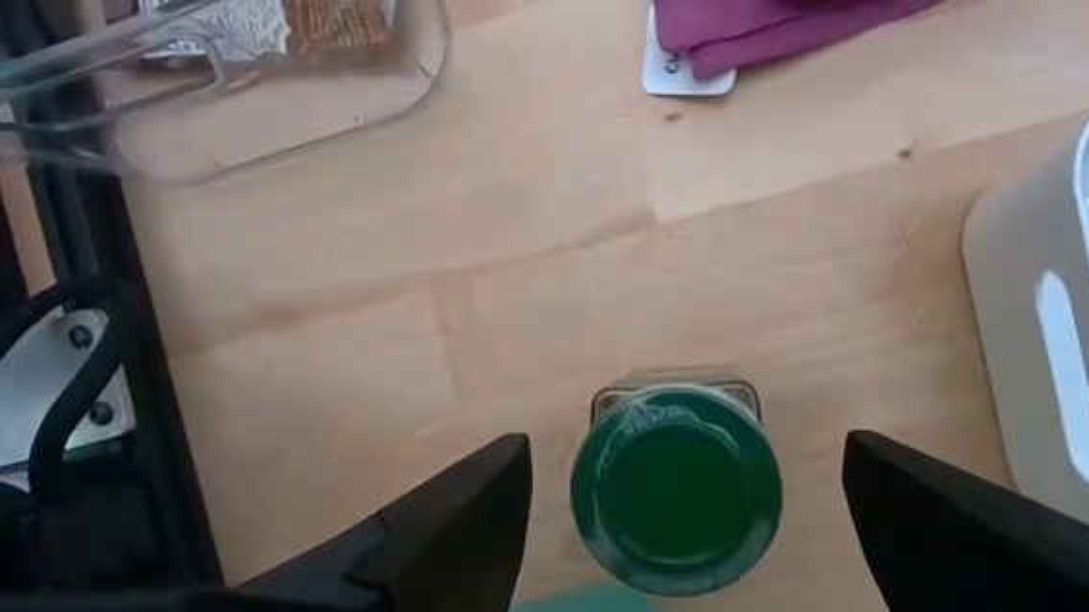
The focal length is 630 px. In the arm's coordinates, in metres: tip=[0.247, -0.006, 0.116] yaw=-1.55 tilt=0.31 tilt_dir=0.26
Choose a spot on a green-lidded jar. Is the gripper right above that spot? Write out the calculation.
Green-lidded jar: at (674, 491)
Spot straight below the gripper: (678, 439)
Offset right in the image ≈ 0.000 m
Offset up in the image ≈ -0.011 m
Image right, in the arm's axes = (cos(yaw), sin(yaw)) = (cos(-1.55), sin(-1.55)) = (0.021, -1.000)
Image up, in the arm's axes = (-sin(yaw), cos(yaw)) = (1.000, 0.021)
Move = offset right · image right + offset up · image up = 0.000 · (0.021, -1.000) + (-0.011) · (1.000, 0.021) = (-0.011, 0.000) m
Target = tip + move = (0.247, -0.006) + (-0.011, 0.000) = (0.236, -0.006) m
Length of the move = √((-0.011)² + 0.000²) = 0.011 m
Lined up (within 0.02 m)? 0.011 < 0.02, so yes
